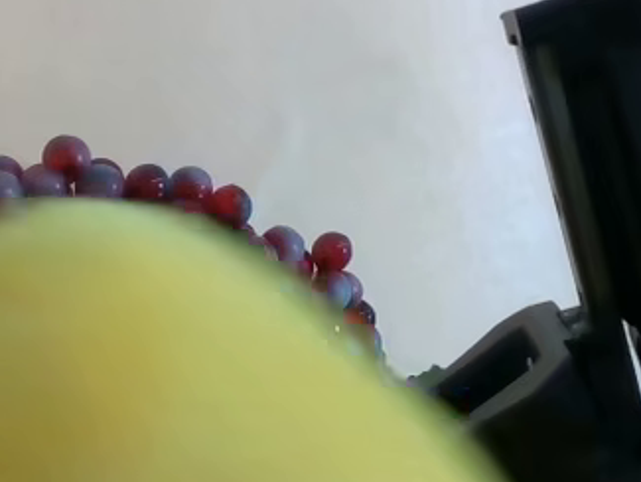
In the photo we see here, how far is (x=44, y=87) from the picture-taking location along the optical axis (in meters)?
0.508

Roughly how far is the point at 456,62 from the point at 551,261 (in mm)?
144

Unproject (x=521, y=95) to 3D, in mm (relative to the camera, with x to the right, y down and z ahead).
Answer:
(139, -100, 837)

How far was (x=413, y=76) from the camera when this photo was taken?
2.430ft

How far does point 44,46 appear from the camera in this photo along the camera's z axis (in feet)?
1.689

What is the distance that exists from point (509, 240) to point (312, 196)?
0.603 feet

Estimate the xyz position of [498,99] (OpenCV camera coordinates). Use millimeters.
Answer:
(118, -94, 810)

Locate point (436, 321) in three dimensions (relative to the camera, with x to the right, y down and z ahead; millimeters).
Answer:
(66, 45, 684)

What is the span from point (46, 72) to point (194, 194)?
0.087 meters

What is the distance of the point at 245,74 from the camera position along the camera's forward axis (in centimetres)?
61.9

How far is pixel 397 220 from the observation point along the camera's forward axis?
0.685m

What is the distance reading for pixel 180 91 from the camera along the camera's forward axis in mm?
575

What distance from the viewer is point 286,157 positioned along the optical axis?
0.626 meters

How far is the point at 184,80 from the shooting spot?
1.900 feet

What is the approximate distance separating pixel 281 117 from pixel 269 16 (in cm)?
5.8

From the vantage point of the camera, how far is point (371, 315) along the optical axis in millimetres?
593
